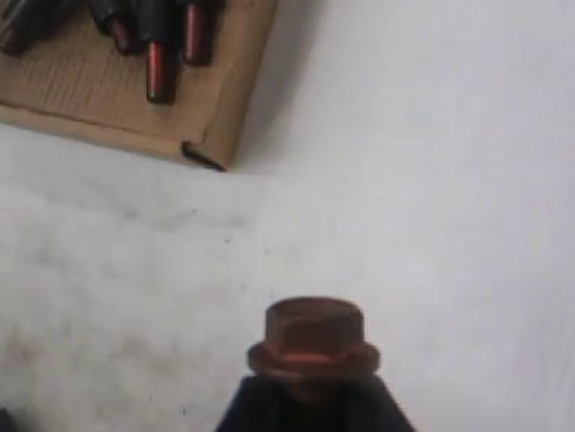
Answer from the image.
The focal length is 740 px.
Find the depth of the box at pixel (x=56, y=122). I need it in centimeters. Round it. 30 centimeters
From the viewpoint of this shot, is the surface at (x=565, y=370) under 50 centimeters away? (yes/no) yes
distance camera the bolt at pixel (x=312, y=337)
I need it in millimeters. 104 millimeters
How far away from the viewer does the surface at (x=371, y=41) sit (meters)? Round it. 0.31 meters
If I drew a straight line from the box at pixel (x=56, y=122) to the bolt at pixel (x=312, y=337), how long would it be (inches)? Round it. 9 inches
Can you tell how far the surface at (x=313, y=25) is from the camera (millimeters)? 319 millimeters
